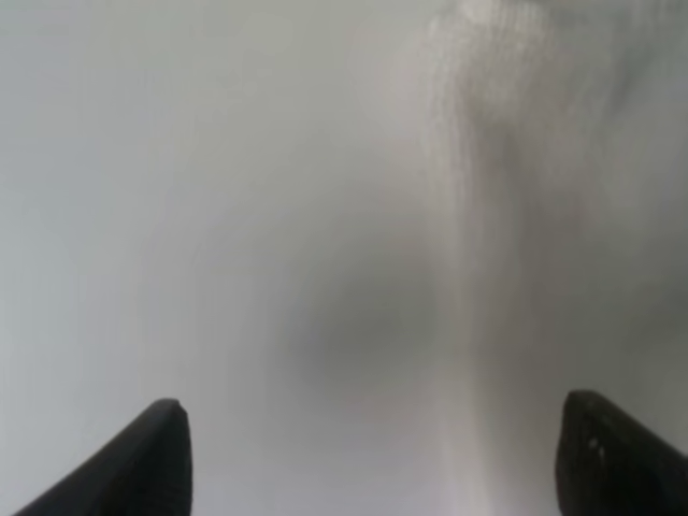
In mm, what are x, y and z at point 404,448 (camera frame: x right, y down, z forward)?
(15, 47, 161)

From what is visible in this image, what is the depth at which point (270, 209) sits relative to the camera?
152 mm

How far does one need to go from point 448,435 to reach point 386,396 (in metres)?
0.018

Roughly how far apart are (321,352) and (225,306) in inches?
1.00

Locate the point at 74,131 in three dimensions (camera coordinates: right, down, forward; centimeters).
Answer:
(-5.9, -2.7, 14.5)

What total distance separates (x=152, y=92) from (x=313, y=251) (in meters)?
0.050

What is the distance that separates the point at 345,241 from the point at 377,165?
1.9 cm

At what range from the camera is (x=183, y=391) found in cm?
15.3

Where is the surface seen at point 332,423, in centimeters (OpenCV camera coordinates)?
(-0.2, 4.1, 15.8)

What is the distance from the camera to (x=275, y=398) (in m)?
0.156

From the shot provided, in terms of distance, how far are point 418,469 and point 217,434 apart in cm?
5.0

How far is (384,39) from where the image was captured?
0.149 metres

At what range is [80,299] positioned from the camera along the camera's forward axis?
0.148 metres

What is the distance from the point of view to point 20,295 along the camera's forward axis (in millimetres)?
146

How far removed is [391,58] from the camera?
0.490 ft

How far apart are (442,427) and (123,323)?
7.9cm

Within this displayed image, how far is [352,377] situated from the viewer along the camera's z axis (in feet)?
0.517

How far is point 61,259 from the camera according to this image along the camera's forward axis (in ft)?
0.482
